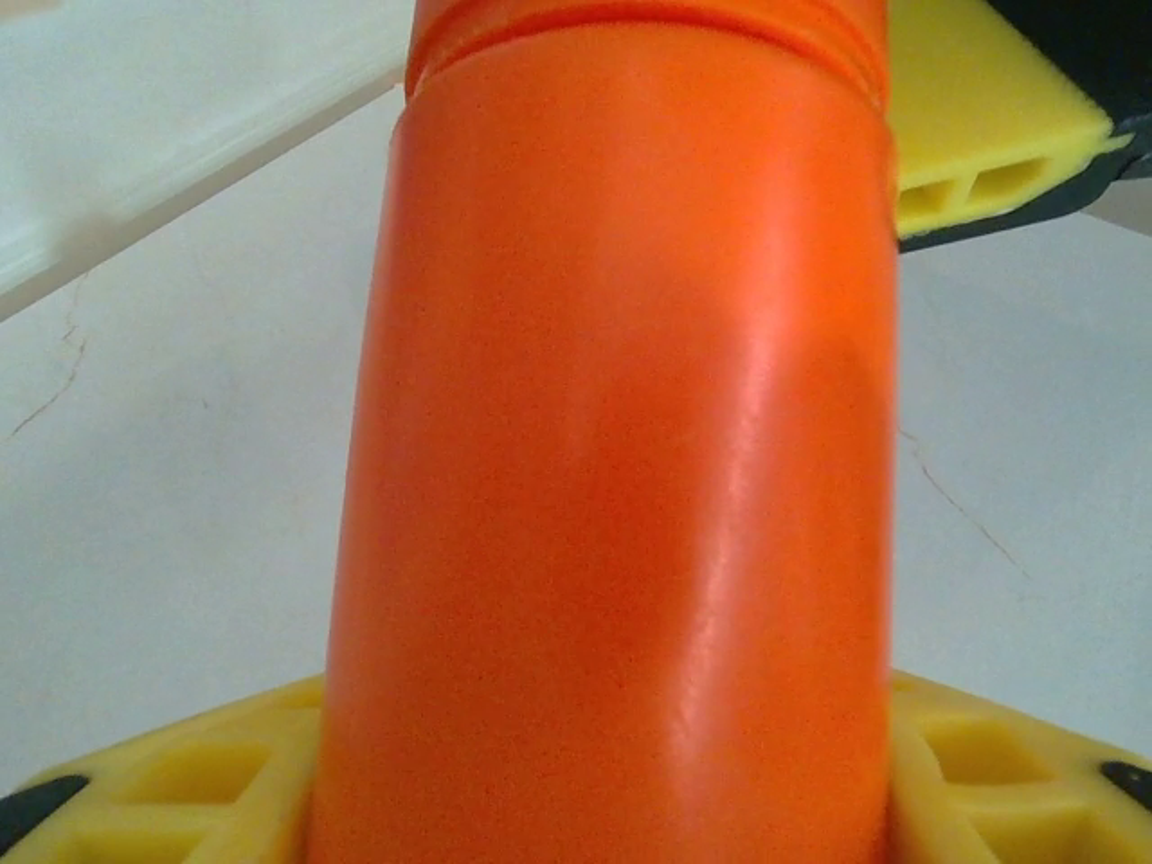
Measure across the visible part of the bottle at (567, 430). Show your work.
Real size ≈ 5.0 cm
Opposite edges: (353, 428), (893, 435)
Apparent size = √((893 - 353)² + (435 - 428)²) = 540 px
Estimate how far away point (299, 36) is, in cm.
45.1
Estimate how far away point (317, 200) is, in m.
0.432
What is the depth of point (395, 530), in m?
0.059
